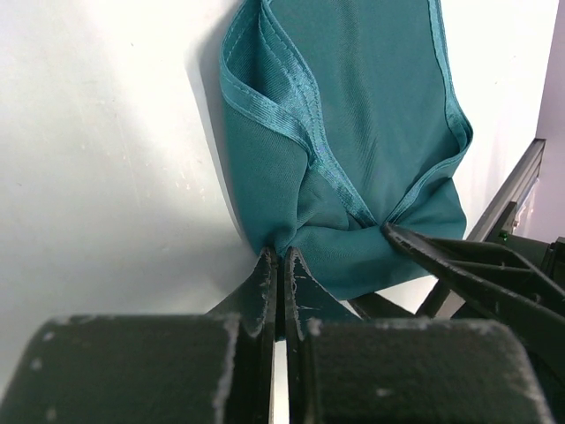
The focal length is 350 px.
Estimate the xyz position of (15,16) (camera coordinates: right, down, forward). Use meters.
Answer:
(-0.060, -0.044, 0.079)

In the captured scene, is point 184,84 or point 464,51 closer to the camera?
point 184,84

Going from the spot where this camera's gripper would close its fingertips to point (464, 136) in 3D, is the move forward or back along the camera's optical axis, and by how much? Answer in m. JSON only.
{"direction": "forward", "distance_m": 0.112}

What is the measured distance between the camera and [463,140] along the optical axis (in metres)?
0.262

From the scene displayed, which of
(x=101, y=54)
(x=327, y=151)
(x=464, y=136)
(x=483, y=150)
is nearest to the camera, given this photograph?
(x=101, y=54)

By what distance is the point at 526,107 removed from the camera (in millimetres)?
508

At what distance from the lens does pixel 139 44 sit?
3.86 inches

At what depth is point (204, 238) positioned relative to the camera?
130 mm

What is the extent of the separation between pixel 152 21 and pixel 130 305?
0.088 meters

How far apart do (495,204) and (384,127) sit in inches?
14.84

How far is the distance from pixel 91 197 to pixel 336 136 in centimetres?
11.3

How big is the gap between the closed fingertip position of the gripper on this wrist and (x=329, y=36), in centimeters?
9.7

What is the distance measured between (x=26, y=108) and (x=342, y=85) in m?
0.126

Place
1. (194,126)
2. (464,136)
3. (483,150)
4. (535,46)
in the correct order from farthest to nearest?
1. (535,46)
2. (483,150)
3. (464,136)
4. (194,126)

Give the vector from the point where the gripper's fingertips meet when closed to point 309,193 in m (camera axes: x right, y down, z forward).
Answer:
(0.016, -0.026, 0.009)

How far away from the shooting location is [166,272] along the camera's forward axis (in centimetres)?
12.1

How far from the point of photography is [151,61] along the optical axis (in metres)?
0.102

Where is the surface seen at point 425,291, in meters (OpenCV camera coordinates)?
(0.147, 0.080, 0.341)

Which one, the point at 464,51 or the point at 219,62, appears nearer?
the point at 219,62

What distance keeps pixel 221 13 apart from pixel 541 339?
0.604ft

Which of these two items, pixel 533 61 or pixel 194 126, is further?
pixel 533 61

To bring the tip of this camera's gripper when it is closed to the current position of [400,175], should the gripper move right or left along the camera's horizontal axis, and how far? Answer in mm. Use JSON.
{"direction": "right", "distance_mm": 79}

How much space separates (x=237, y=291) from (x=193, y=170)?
0.157 feet

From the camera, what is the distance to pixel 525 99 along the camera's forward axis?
491 millimetres

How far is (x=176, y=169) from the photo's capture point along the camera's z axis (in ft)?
0.378

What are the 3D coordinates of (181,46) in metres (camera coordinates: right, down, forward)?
(-0.030, -0.052, 0.107)

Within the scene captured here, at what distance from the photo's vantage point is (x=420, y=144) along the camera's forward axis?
0.232 meters
